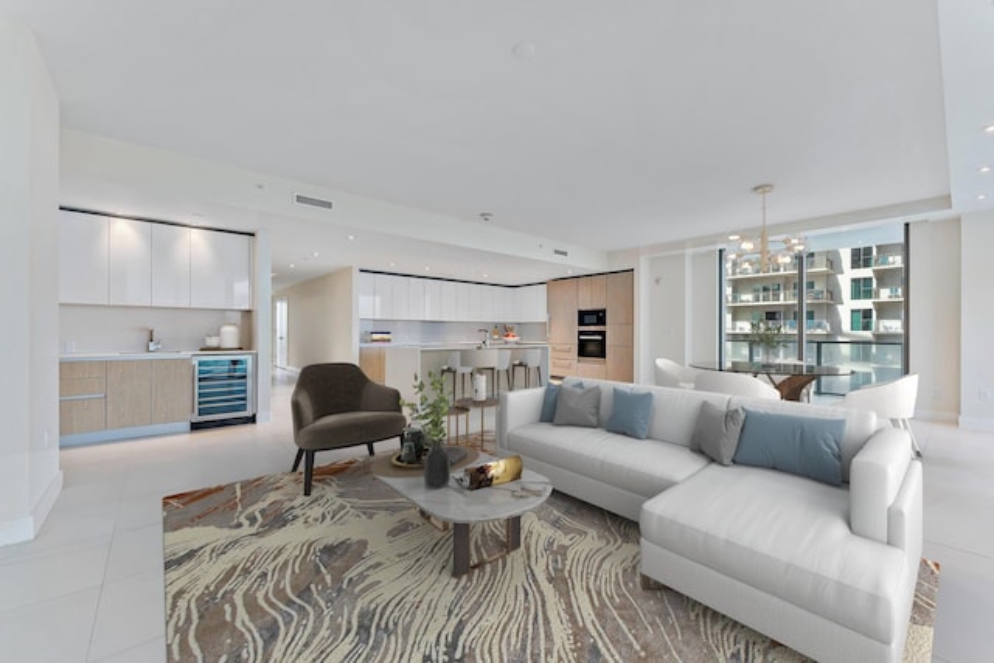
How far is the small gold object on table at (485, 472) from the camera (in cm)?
225.0
